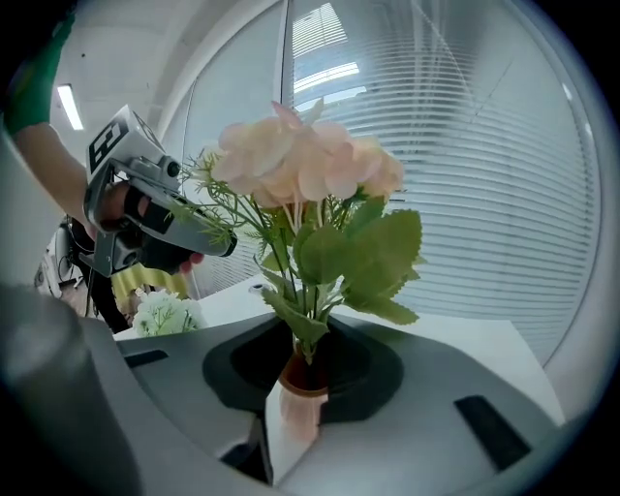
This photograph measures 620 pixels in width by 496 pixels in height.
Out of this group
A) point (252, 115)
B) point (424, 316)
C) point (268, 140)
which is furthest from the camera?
point (252, 115)

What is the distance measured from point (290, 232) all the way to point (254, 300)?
36.2 cm

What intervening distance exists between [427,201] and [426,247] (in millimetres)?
103

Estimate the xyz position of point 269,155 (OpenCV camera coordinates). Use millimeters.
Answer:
(-19, -45, 67)

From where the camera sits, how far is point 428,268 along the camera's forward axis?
0.933 ft

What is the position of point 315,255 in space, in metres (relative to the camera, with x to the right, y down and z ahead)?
(0.004, 0.006, 0.077)

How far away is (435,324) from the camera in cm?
24.6

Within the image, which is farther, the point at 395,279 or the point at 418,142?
the point at 418,142

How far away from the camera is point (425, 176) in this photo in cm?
25.6

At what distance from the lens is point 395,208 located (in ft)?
1.002

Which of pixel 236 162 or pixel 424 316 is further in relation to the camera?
pixel 424 316

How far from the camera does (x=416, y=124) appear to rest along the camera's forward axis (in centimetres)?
23.5

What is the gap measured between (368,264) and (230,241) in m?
0.109

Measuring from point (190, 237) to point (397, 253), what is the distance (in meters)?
0.142

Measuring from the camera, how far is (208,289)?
101.6cm

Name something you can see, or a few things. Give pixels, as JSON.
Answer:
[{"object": "small copper-pink vase", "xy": [298, 413]}]

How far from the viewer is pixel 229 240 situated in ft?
0.381

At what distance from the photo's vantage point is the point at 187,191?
0.914 meters
